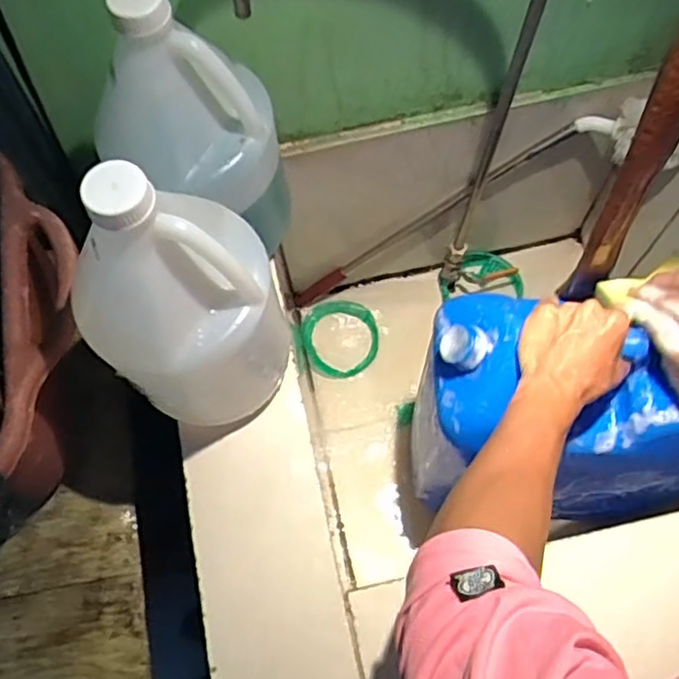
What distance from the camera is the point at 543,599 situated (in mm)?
341

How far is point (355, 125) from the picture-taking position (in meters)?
0.77

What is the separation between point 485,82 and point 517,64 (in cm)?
16.1

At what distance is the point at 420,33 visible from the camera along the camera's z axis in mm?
675

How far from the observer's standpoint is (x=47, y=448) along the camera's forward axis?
0.61 meters

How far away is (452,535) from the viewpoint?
402 mm

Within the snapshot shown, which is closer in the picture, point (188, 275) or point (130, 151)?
point (188, 275)

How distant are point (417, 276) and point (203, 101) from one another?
0.64 metres

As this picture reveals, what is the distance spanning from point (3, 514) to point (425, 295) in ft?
2.60

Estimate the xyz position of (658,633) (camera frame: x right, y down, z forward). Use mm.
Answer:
(269, 248, 559)

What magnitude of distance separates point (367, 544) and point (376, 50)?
657mm

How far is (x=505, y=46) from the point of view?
2.358 ft

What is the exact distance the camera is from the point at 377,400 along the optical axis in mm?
1036

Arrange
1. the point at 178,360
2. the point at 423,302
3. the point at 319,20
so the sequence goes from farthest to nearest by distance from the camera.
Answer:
the point at 423,302 > the point at 319,20 > the point at 178,360

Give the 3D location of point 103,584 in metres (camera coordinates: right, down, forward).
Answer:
(-0.233, 0.242, 0.655)

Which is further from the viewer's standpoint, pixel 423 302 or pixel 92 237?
pixel 423 302

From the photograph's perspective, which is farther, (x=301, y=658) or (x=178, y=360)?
(x=301, y=658)

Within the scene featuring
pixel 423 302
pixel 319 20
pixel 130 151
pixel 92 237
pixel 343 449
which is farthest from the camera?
pixel 423 302

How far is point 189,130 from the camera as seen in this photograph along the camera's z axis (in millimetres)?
524

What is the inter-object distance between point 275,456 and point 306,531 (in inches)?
2.98

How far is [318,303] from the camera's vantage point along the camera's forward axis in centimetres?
107.9

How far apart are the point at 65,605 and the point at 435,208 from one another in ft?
2.25

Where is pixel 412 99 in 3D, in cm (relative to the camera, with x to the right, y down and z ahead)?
(8.4, -27.3, 75.3)
